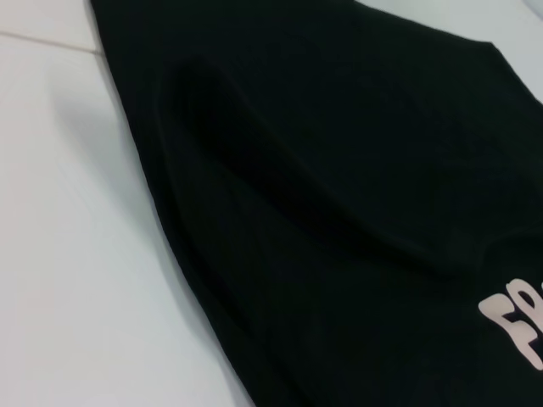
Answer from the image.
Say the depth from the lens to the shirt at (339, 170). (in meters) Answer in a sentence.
Relative to the camera, the shirt at (339, 170) sits at a depth of 0.324m.
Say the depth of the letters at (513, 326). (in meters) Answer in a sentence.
Relative to the camera, the letters at (513, 326) sit at a depth of 0.298m.
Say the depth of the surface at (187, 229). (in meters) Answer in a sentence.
Relative to the camera, the surface at (187, 229) sits at a depth of 0.233m.
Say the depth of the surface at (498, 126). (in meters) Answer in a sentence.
Relative to the camera, the surface at (498, 126) sits at a depth of 0.489m.
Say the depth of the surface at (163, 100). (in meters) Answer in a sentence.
Relative to the camera, the surface at (163, 100) sits at a depth of 0.283m.
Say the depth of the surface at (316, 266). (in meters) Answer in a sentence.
Relative to the camera, the surface at (316, 266) sits at a depth of 0.256m.
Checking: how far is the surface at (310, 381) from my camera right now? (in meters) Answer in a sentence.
The surface at (310, 381) has a depth from the camera of 0.209m.
